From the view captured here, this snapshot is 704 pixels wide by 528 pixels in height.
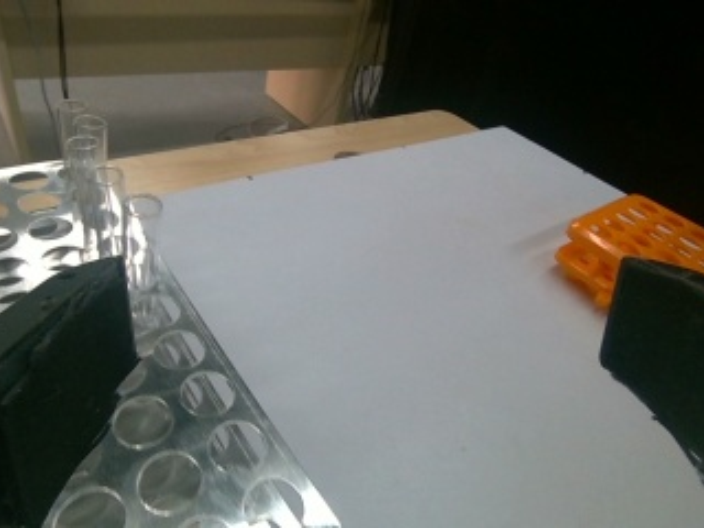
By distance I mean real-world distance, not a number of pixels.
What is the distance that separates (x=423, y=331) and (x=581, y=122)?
1.10m

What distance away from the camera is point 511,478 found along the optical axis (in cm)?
25.4

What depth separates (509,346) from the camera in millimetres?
331

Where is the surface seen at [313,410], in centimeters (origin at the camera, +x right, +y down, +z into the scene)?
(-2.1, 7.9, 25.5)

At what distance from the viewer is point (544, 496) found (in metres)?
0.25

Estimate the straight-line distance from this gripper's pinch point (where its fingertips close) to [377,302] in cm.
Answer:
22.4

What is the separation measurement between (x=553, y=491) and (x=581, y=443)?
4.2 centimetres

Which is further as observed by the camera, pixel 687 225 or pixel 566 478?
pixel 687 225

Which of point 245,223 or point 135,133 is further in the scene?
point 135,133

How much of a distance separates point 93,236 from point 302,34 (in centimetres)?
168.8

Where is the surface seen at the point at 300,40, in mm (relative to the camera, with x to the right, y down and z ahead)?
(-189, -809, 1707)

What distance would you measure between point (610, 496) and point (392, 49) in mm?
1466

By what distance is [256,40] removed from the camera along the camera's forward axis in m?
1.61

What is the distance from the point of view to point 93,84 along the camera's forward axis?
202.2cm

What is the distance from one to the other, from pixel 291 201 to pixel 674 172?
1.00 metres

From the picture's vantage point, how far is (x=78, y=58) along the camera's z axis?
1.29 meters

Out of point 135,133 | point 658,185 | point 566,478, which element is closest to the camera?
point 566,478

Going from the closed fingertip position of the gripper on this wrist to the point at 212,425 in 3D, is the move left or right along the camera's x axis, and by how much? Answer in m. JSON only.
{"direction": "left", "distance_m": 0.050}

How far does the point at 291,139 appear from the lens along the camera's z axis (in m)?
0.55

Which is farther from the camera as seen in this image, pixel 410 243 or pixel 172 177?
pixel 172 177

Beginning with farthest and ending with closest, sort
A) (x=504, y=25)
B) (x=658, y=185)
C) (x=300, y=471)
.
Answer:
(x=504, y=25) → (x=658, y=185) → (x=300, y=471)

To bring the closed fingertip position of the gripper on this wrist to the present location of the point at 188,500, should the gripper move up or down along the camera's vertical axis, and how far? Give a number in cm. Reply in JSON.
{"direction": "down", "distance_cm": 6.5}

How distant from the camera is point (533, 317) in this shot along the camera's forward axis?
361 millimetres

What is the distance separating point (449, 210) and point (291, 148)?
19.1 centimetres

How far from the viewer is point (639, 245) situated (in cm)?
38.3

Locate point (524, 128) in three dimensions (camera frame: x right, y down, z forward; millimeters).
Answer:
(472, -373, 1348)

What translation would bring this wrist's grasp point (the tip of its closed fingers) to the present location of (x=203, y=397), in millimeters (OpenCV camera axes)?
(-55, 42, 55)
